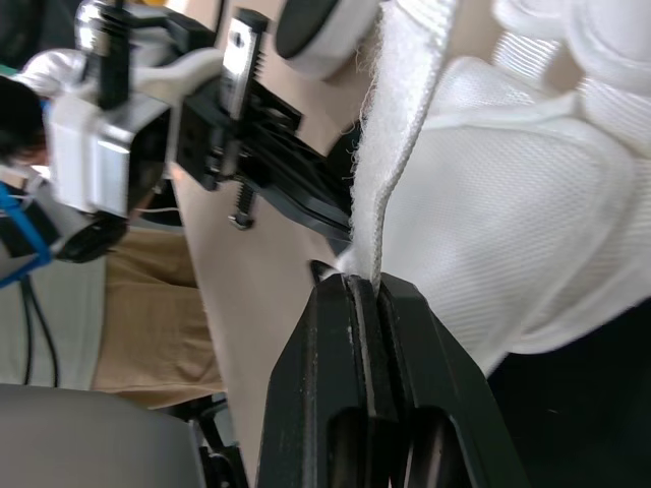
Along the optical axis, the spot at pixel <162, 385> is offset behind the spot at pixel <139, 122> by fifty-five centimetres.
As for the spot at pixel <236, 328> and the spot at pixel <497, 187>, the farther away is the spot at pixel <236, 328>.
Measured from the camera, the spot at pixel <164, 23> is twenty-one centimetres away.
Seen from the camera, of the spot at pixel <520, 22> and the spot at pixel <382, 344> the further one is the spot at pixel <520, 22>.
